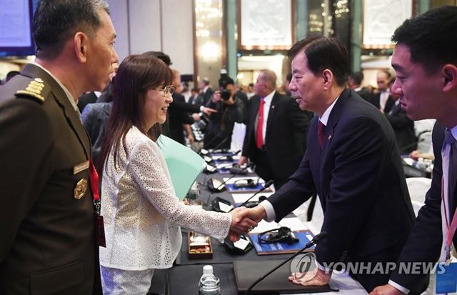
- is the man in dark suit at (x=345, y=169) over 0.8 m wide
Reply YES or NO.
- NO
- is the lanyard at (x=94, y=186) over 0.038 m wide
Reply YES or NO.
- NO
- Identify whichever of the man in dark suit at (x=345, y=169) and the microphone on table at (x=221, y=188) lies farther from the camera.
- The microphone on table
